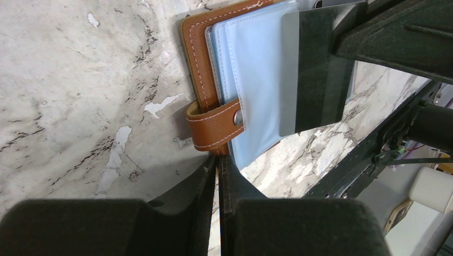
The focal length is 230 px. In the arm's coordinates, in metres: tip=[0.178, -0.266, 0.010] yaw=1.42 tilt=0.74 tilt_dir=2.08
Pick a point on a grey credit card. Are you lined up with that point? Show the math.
Grey credit card: at (317, 74)
Where the gripper would land if lowered straight down: (214, 157)
Offset right in the image ≈ 0.069 m
Offset up in the image ≈ 0.050 m
Image right, in the arm's axes = (cos(yaw), sin(yaw)) = (cos(1.42), sin(1.42)) = (0.150, 0.989)
Image up, in the arm's axes = (-sin(yaw), cos(yaw)) = (-0.989, 0.150)
Move = offset right * image right + offset up * image up = 0.069 * (0.150, 0.989) + 0.050 * (-0.989, 0.150) = (-0.039, 0.076) m
New position = tip + move = (0.178, -0.266) + (-0.039, 0.076) = (0.139, -0.190) m
Distance to move = sqrt((-0.039)^2 + 0.076^2) = 0.085 m
Lined up (within 0.02 m)? 0.085 >= 0.02, so no
